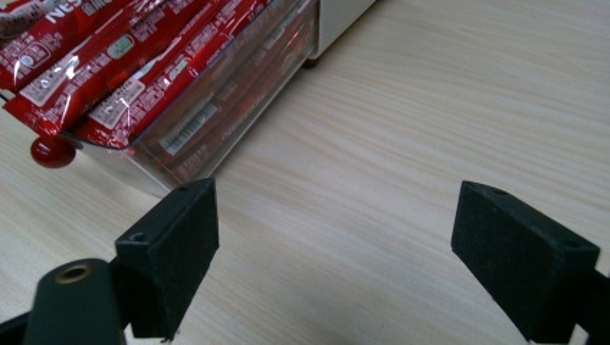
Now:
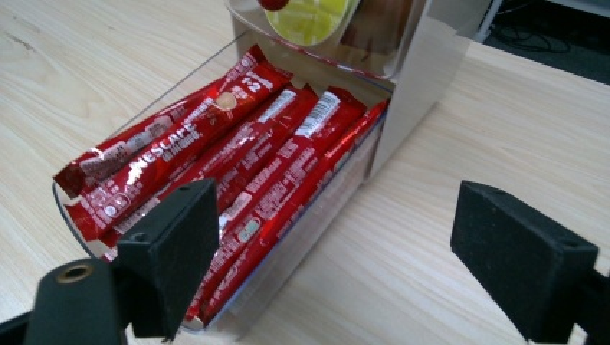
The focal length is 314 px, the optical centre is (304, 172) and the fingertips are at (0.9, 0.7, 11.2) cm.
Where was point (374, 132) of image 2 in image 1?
out of view
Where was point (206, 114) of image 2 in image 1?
out of view
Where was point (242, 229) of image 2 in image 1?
[173, 69]
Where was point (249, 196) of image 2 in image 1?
[179, 38]
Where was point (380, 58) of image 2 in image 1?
out of view
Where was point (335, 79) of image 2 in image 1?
out of view
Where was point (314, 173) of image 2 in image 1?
[245, 8]
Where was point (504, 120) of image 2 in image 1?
[462, 5]
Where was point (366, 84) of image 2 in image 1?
out of view
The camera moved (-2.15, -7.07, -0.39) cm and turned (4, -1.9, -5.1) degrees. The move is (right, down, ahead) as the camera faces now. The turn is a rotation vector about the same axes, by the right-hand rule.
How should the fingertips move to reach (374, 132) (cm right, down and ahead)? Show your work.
Same point in image 1: out of view, so can't triangulate
Depth: about 18.0 cm
Right of the camera = (x - centre x) * depth / focal length = (374 - 304) * 18.0 / 314 = 4.0 cm
Down from the camera = (y - centre y) * depth / focal length = (132 - 172) * 18.0 / 314 = -2.3 cm
Offset = (right, down, depth) - fingertips = (4.0, -2.3, 18.0) - (0.9, 0.7, 11.2) = (3.1, -3.0, 6.8) cm
Between the fingers? no
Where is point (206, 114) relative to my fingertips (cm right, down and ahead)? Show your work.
Same point in image 1: out of view, so can't triangulate
Depth: about 18.0 cm
Right of the camera = (x - centre x) * depth / focal length = (206 - 304) * 18.0 / 314 = -5.6 cm
Down from the camera = (y - centre y) * depth / focal length = (114 - 172) * 18.0 / 314 = -3.3 cm
Offset = (right, down, depth) - fingertips = (-5.6, -3.3, 18.0) - (0.9, 0.7, 11.2) = (-6.5, -4.0, 6.8) cm
Between the fingers? no
